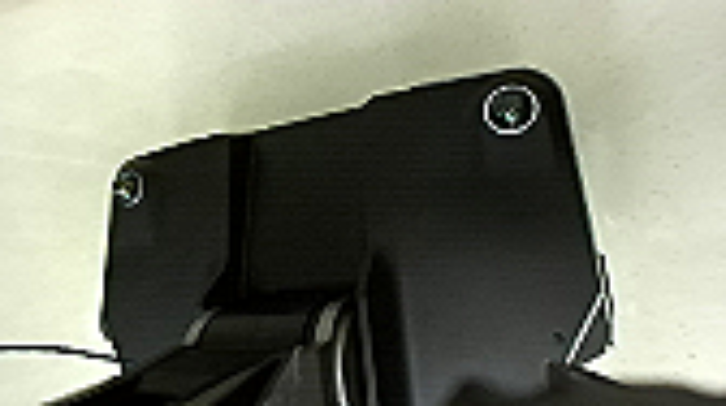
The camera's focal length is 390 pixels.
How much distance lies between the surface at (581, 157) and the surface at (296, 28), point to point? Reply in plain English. The surface at (581, 157) and the surface at (296, 28) sit about 62.3 cm from each other.
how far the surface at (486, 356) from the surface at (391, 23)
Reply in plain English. The straight-line distance between the surface at (486, 356) and the surface at (391, 23) is 65.3 cm.
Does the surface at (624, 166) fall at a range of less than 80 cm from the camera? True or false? True.
